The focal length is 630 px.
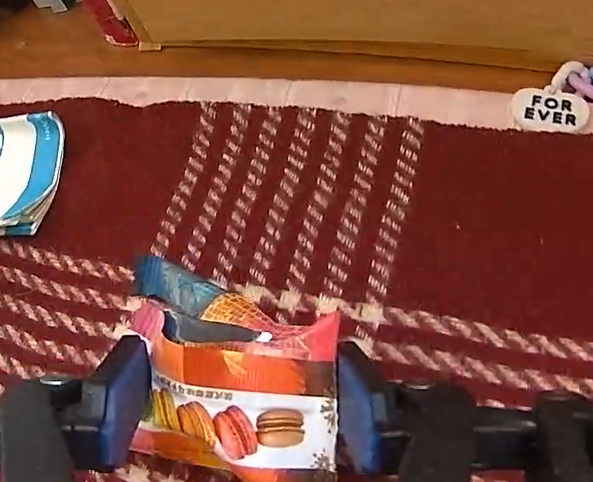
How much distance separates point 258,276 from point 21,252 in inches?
3.89

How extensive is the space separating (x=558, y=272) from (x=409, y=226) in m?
0.05

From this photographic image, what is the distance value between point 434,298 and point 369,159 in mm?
56

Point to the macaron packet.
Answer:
(246, 398)

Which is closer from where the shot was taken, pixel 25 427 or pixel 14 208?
pixel 25 427

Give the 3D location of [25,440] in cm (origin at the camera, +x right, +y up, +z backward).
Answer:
(-3.5, -2.7, -7.5)

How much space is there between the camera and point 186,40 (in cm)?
27.6

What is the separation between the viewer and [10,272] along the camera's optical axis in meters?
0.23

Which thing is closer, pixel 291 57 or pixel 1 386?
pixel 1 386

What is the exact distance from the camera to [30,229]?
0.23 m

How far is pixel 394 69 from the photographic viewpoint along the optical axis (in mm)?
245

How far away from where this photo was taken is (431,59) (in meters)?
0.24

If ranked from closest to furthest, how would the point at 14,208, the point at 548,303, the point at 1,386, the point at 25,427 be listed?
the point at 25,427 < the point at 548,303 < the point at 1,386 < the point at 14,208

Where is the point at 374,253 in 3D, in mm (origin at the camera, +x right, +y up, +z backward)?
(25, -4, -201)

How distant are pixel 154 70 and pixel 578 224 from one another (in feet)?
0.64

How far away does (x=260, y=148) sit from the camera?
0.753 ft

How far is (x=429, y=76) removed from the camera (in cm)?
23.8

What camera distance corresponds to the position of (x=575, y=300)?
177 mm
